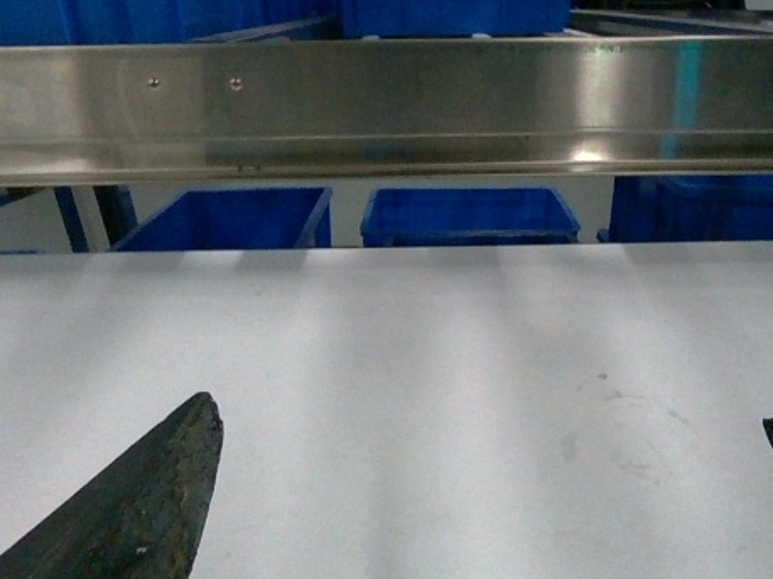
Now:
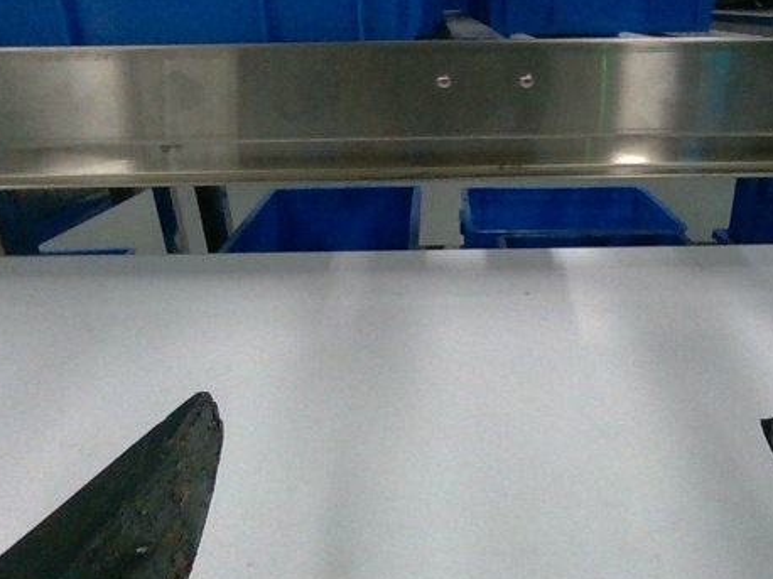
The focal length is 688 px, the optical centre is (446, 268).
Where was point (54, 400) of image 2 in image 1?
out of view
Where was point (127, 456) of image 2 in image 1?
on the gripper
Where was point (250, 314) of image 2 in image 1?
out of view
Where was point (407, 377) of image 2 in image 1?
[95, 373]
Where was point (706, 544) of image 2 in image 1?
[282, 536]
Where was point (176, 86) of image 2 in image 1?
out of view
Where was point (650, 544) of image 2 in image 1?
[228, 536]
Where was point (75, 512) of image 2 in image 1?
on the gripper
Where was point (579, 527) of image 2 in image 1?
hidden
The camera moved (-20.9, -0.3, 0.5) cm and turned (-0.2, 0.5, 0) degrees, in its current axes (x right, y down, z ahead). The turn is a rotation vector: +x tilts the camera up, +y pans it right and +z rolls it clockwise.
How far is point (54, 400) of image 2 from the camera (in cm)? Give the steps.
In image 1: out of view, so can't triangulate
Estimated depth ≈ 42.7 cm
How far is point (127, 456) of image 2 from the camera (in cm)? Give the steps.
In image 1: it moves with the camera, so can't triangulate
Estimated depth ≈ 8.3 cm
